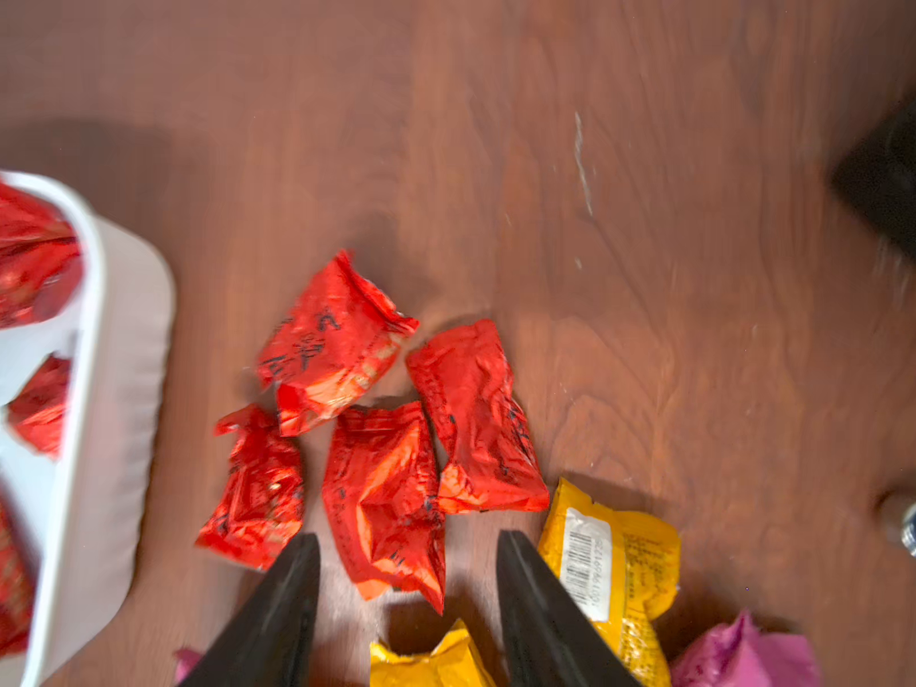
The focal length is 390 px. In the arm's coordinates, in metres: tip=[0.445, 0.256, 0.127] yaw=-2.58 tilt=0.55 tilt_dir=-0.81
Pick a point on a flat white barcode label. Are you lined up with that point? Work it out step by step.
Flat white barcode label: at (583, 553)
Where the gripper would land: (438, 462)
Offset right in the image ≈ 0.067 m
Offset up in the image ≈ -0.031 m
Image right, in the arm's axes = (cos(yaw), sin(yaw)) = (cos(-2.58), sin(-2.58)) = (-0.846, -0.533)
Image up, in the arm's axes = (-sin(yaw), cos(yaw)) = (0.533, -0.846)
Move = offset right · image right + offset up · image up = 0.067 · (-0.846, -0.533) + (-0.031) · (0.533, -0.846) = (-0.073, -0.009) m
New position = tip + move = (0.445, 0.256) + (-0.073, -0.009) = (0.372, 0.247) m
Length of the move = √((-0.073)² + (-0.009)²) = 0.074 m
Lined up (within 0.02 m)? 0.074 ≥ 0.02, so no
